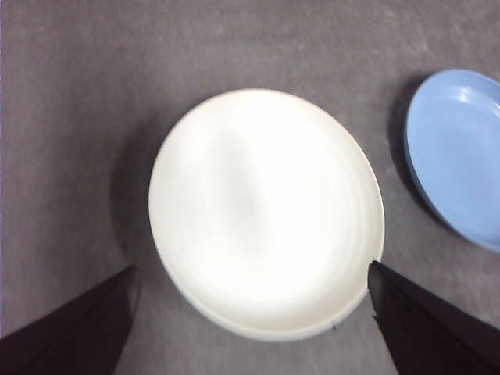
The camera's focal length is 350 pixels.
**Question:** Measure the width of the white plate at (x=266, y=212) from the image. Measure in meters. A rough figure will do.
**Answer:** Roughly 0.20 m

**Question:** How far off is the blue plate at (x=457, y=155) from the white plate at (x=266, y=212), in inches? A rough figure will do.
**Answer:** Roughly 9 in

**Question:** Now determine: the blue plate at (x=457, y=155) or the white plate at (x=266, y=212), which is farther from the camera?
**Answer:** The blue plate

